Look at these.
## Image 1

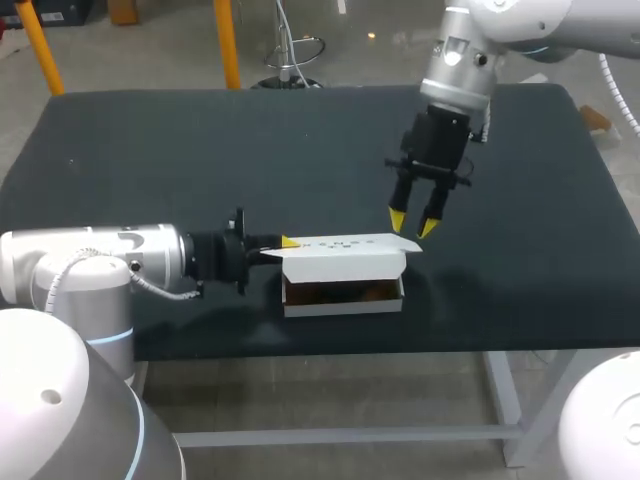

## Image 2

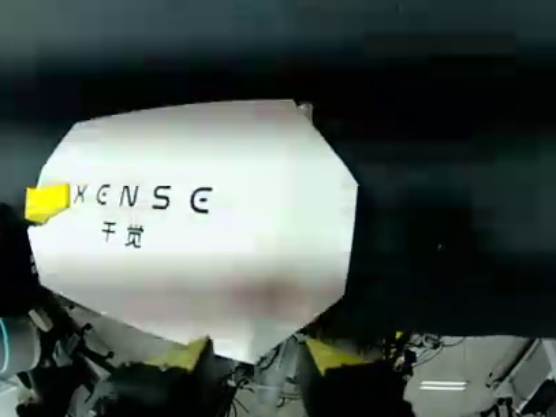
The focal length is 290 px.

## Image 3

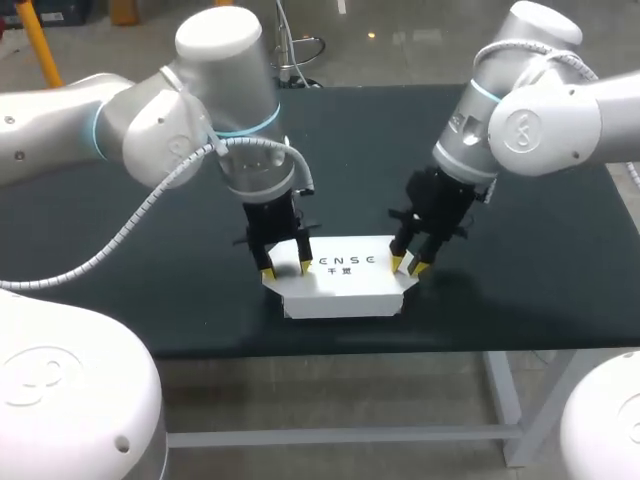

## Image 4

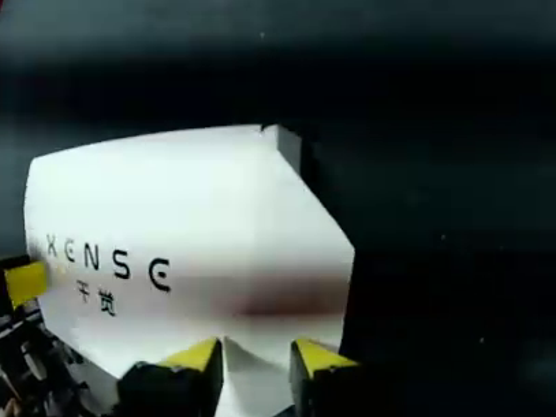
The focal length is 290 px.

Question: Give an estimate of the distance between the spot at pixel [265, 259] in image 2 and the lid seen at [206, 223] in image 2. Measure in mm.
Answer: The 3D distance between the spot at pixel [265, 259] in image 2 and the lid seen at [206, 223] in image 2 comes to 39 mm.

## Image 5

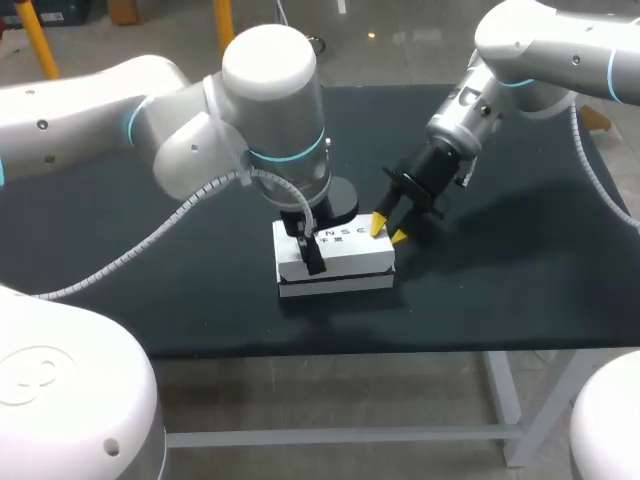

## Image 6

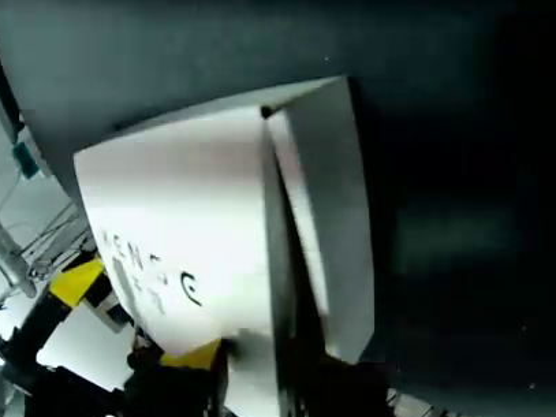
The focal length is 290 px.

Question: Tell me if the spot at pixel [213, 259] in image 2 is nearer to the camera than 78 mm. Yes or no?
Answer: no

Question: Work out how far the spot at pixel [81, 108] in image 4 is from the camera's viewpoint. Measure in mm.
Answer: The spot at pixel [81, 108] in image 4 lies at roughly 190 mm from the camera.

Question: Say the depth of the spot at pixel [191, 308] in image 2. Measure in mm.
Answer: Along the camera's viewing axis, the spot at pixel [191, 308] in image 2 is 156 mm out.

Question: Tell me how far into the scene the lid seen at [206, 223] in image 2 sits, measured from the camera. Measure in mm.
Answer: The lid seen at [206, 223] in image 2 has a depth from the camera of 158 mm.

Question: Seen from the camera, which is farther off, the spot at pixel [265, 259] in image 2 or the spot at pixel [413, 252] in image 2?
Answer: Of the spot at pixel [265, 259] in image 2 and the spot at pixel [413, 252] in image 2, the camera is farther from the spot at pixel [413, 252] in image 2.

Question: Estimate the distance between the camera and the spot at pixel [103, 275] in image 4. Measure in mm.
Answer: The z-distance from the camera to the spot at pixel [103, 275] in image 4 is 136 mm.

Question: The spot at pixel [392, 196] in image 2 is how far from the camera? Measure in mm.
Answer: The camera is separated from the spot at pixel [392, 196] in image 2 by 198 mm.

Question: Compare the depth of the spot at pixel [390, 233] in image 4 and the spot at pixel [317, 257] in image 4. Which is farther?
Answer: Of the pair the spot at pixel [390, 233] in image 4 and the spot at pixel [317, 257] in image 4, the one farther out is the spot at pixel [390, 233] in image 4.

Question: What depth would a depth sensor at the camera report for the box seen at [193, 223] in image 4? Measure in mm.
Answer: The box seen at [193, 223] in image 4 lies at roughly 114 mm from the camera.

